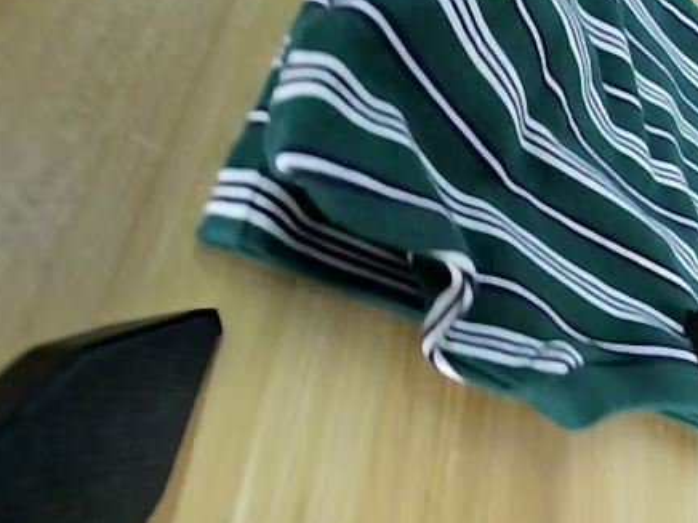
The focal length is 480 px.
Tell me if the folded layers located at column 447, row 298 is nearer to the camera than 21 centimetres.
yep
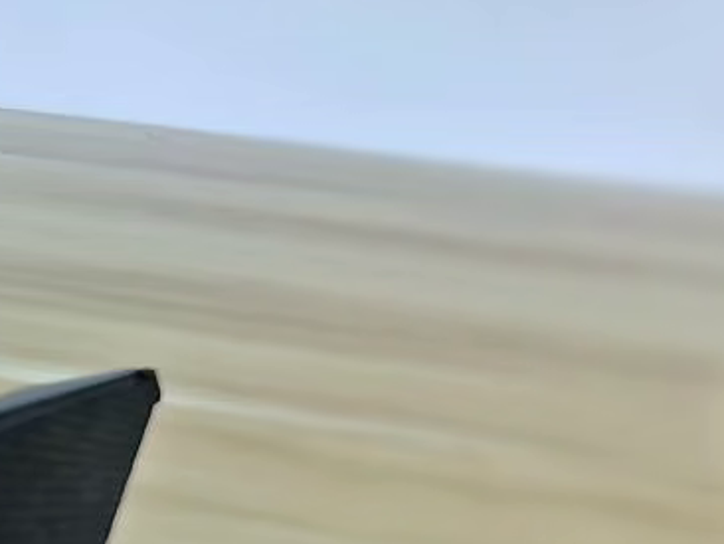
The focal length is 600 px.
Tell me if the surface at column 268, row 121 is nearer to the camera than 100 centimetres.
yep
